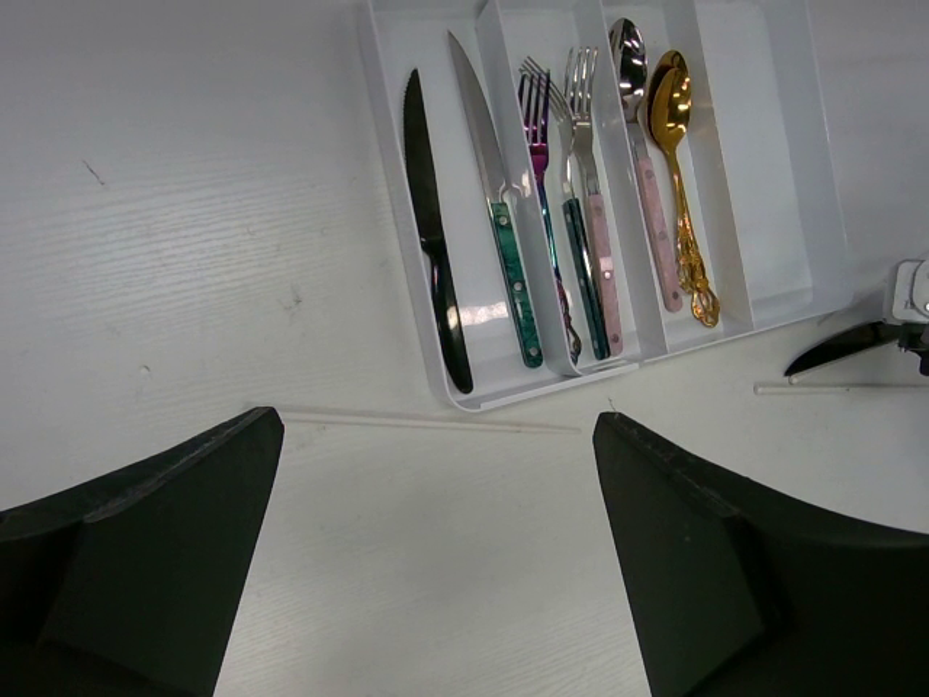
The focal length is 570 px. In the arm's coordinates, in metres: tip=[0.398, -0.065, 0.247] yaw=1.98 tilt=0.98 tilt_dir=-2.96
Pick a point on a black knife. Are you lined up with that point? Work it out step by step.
Black knife: at (433, 247)
Going straight down, the gripper lands at: (338, 402)
Gap right in the picture ~ 0.058 m
Gap up in the picture ~ 0.101 m
Picture right, in the arm's axes = (cos(yaw), sin(yaw)) = (cos(1.98), sin(1.98)) = (-0.398, 0.917)
Picture up, in the arm's axes = (-sin(yaw), cos(yaw)) = (-0.917, -0.398)
Move = gap right * picture right + gap up * picture up = 0.058 * (-0.398, 0.917) + 0.101 * (-0.917, -0.398) = (-0.116, 0.013) m
New position = tip + move = (0.398, -0.065) + (-0.116, 0.013) = (0.282, -0.052) m
Distance to move = sqrt((-0.116)**2 + 0.013**2) = 0.117 m
Lined up (within 0.02 m)? 0.117 >= 0.02, so no
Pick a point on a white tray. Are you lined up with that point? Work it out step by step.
White tray: at (762, 160)
Going straight down, the gripper lands at: (338, 402)
Gap right in the picture ~ 0.336 m
Gap up in the picture ~ 0.195 m
Picture right, in the arm's axes = (cos(yaw), sin(yaw)) = (cos(1.98), sin(1.98)) = (-0.398, 0.917)
Picture up, in the arm's axes = (-sin(yaw), cos(yaw)) = (-0.917, -0.398)
Move = gap right * picture right + gap up * picture up = 0.336 * (-0.398, 0.917) + 0.195 * (-0.917, -0.398) = (-0.313, 0.231) m
New position = tip + move = (0.398, -0.065) + (-0.313, 0.231) = (0.085, 0.166) m
Distance to move = sqrt((-0.313)**2 + 0.231**2) = 0.389 m
Lined up (within 0.02 m)? 0.389 >= 0.02, so no
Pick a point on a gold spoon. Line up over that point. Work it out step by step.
Gold spoon: at (682, 189)
Going straight down, the gripper lands at: (338, 402)
Gap right in the picture ~ 0.251 m
Gap up in the picture ~ 0.159 m
Picture right, in the arm's axes = (cos(yaw), sin(yaw)) = (cos(1.98), sin(1.98)) = (-0.398, 0.917)
Picture up, in the arm's axes = (-sin(yaw), cos(yaw)) = (-0.917, -0.398)
Move = gap right * picture right + gap up * picture up = 0.251 * (-0.398, 0.917) + 0.159 * (-0.917, -0.398) = (-0.246, 0.167) m
New position = tip + move = (0.398, -0.065) + (-0.246, 0.167) = (0.152, 0.102) m
Distance to move = sqrt((-0.246)**2 + 0.167**2) = 0.297 m
Lined up to begin with (within 0.02 m)? 0.297 >= 0.02, so no
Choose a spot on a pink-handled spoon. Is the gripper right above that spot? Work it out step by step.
Pink-handled spoon: at (643, 160)
Going straight down, the gripper lands at: (338, 402)
Gap right in the picture ~ 0.216 m
Gap up in the picture ~ 0.177 m
Picture right, in the arm's axes = (cos(yaw), sin(yaw)) = (cos(1.98), sin(1.98)) = (-0.398, 0.917)
Picture up, in the arm's axes = (-sin(yaw), cos(yaw)) = (-0.917, -0.398)
Move = gap right * picture right + gap up * picture up = 0.216 * (-0.398, 0.917) + 0.177 * (-0.917, -0.398) = (-0.248, 0.128) m
New position = tip + move = (0.398, -0.065) + (-0.248, 0.128) = (0.150, 0.063) m
Distance to move = sqrt((-0.248)**2 + 0.128**2) = 0.279 m
Lined up (within 0.02 m)? 0.279 >= 0.02, so no
